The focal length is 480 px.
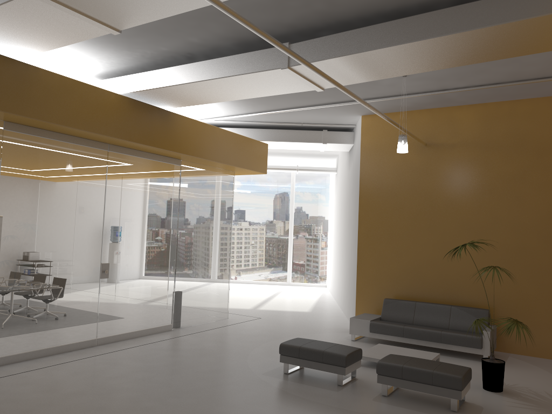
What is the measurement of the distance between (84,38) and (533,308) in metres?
8.08

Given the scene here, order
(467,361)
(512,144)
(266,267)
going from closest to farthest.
1. (467,361)
2. (512,144)
3. (266,267)

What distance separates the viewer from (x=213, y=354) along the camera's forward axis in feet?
24.4

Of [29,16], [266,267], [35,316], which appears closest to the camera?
[29,16]

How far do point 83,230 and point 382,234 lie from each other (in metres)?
5.64

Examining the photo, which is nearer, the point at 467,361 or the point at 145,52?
the point at 145,52

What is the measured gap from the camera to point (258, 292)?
51.0 feet

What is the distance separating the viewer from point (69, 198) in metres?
7.27

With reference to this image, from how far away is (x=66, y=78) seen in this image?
6665 mm

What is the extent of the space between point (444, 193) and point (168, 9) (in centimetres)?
636

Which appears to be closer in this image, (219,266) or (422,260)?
(422,260)

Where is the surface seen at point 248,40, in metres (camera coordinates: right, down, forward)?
(-0.37, -2.24, 6.45)

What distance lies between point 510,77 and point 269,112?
4599mm

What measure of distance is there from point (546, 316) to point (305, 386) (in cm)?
471

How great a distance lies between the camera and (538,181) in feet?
27.3

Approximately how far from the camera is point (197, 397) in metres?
5.52

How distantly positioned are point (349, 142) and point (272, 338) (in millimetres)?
5036

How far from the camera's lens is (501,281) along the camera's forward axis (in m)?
8.52

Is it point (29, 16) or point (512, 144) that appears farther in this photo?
point (512, 144)

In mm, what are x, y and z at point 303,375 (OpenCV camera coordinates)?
(371, 2302, 6513)

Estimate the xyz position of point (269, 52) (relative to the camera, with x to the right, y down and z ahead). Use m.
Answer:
(-0.09, -2.00, 6.18)

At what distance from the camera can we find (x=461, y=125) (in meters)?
9.06

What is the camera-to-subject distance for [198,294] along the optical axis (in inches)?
384
